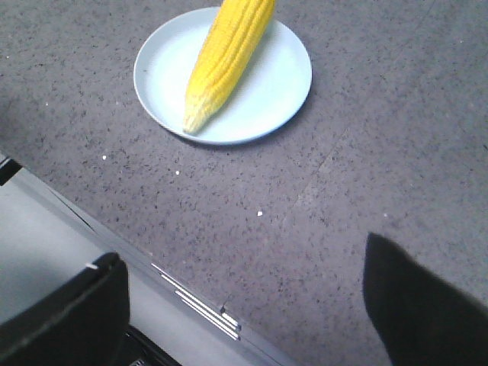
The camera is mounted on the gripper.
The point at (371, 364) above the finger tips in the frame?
Nope
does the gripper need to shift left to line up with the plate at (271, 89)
Nope
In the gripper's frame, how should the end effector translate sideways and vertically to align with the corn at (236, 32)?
10 mm left, 71 mm up
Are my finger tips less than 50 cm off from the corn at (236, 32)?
Yep
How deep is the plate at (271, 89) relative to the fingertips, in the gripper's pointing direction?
309 mm
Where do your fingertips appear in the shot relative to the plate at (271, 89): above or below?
Below
